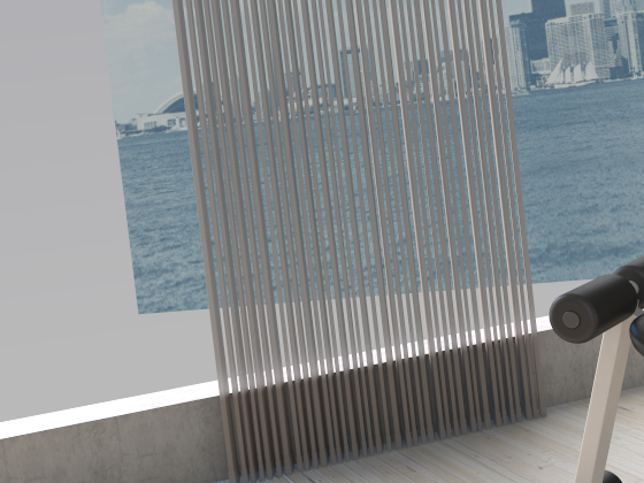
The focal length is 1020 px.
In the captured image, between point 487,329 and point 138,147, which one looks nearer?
point 487,329

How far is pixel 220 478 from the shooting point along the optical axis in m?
3.18

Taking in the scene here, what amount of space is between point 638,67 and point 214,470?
30.4 meters

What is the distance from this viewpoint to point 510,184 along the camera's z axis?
11.2 feet

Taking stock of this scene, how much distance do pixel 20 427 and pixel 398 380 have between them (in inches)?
46.8

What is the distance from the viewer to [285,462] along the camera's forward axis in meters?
3.17

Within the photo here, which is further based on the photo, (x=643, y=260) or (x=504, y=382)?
(x=504, y=382)

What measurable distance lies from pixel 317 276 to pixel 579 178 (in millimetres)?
29951

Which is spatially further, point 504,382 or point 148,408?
point 504,382

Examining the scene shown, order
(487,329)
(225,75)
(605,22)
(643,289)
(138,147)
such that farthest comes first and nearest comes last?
1. (138,147)
2. (605,22)
3. (487,329)
4. (225,75)
5. (643,289)

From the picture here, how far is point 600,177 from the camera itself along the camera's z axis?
105ft

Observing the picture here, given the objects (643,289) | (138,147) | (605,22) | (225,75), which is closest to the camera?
(643,289)

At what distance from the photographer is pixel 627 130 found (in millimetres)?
31614

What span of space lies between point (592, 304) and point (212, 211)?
5.12 ft

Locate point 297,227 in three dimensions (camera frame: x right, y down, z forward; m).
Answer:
(-0.08, -0.04, 3.13)

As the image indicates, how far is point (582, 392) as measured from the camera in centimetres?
366

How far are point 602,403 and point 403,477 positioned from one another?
1.28 m

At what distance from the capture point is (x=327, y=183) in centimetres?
317

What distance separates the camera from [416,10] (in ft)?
10.6

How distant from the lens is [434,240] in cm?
331

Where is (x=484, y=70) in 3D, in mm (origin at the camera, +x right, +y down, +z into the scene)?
(5026, -5307, 31892)

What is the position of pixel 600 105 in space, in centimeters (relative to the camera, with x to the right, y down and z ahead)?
(842, -416, 3160)

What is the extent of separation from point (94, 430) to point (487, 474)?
3.75 feet
